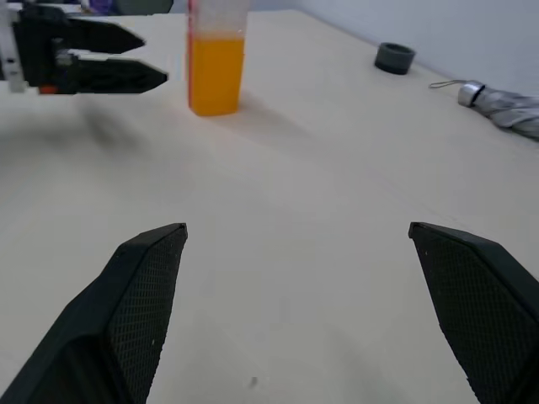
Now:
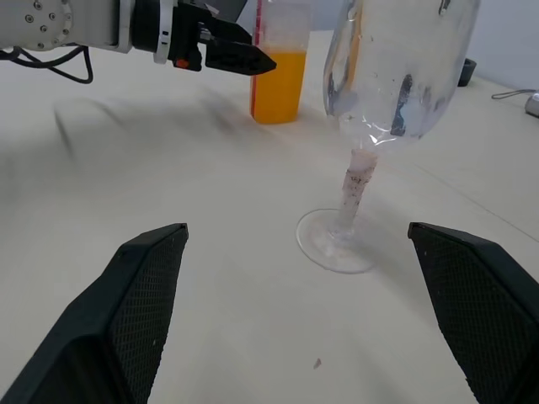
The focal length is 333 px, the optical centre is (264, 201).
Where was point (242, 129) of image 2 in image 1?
[179, 121]
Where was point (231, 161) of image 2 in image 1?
[164, 159]
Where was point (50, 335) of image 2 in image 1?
on the gripper
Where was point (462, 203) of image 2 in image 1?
[401, 197]
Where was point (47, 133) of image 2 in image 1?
out of view
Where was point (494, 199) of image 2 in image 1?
[431, 191]
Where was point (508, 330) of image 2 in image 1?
on the gripper
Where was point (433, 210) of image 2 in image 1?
[373, 207]
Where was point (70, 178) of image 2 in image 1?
out of view
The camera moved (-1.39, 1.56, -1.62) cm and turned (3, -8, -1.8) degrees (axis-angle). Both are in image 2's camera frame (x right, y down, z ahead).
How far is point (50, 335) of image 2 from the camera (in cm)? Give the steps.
Same point in image 1: it moves with the camera, so can't triangulate
Depth ≈ 5.6 cm
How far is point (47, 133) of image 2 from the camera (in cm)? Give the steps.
Same point in image 1: out of view, so can't triangulate
Depth ≈ 34.1 cm
